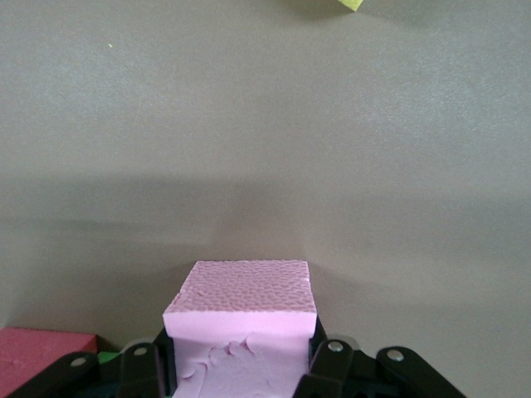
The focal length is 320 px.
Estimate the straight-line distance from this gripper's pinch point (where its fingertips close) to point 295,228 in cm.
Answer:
5.2

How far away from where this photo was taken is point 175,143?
16.8 centimetres

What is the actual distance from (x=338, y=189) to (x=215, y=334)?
0.092 metres

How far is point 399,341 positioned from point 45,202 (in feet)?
0.699

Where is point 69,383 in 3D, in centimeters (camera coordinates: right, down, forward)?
(-6.0, 5.5, 9.6)

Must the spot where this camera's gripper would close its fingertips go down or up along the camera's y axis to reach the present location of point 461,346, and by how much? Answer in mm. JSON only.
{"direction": "down", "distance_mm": 21}

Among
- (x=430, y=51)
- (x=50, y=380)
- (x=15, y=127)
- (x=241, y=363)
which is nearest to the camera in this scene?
(x=50, y=380)

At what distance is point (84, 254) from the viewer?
0.600 ft

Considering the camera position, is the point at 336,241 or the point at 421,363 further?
the point at 336,241

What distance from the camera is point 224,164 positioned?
0.551 ft

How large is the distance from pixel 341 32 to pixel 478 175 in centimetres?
9.9

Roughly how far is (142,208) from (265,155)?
73 millimetres

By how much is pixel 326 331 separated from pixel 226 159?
0.360 feet

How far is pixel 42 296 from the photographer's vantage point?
190 millimetres

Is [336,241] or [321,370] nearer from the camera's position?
[321,370]

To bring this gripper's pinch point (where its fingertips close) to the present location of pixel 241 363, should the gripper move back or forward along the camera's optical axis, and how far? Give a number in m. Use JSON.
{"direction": "back", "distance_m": 0.044}

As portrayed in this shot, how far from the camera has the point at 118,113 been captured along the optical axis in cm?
16.8

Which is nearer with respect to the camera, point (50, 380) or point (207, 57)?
point (50, 380)

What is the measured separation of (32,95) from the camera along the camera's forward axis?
170 mm

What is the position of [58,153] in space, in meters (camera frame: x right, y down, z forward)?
(-0.115, -0.026, 0.174)

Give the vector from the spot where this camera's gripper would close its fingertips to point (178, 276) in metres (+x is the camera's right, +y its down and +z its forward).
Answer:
(-0.039, -0.017, 0.017)

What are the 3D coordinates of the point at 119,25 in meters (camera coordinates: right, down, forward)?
(-0.075, -0.089, 0.161)

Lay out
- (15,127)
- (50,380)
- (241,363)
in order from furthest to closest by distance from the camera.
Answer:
1. (15,127)
2. (241,363)
3. (50,380)

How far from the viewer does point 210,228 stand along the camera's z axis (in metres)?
0.174

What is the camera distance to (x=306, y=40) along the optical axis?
15.5 centimetres

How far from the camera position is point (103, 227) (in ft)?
0.589

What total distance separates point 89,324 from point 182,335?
105mm
